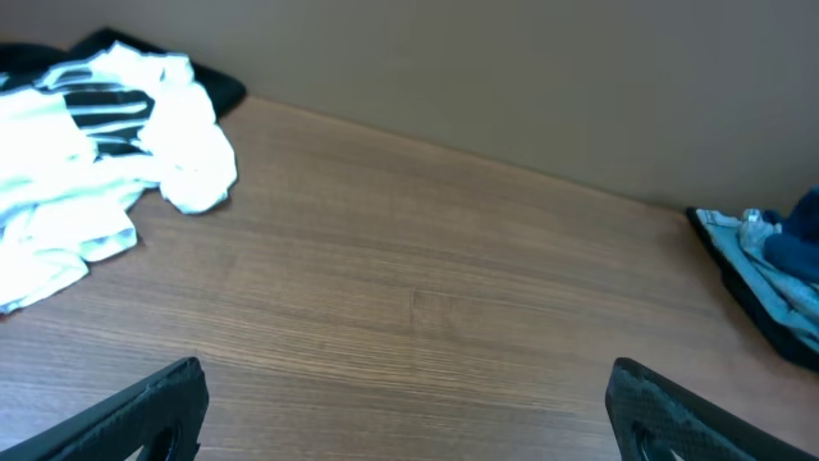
What's the distance from my viewpoint to the white cloth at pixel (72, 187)?
around 33.3 centimeters
The white cloth, left of the hand or right of it?
left
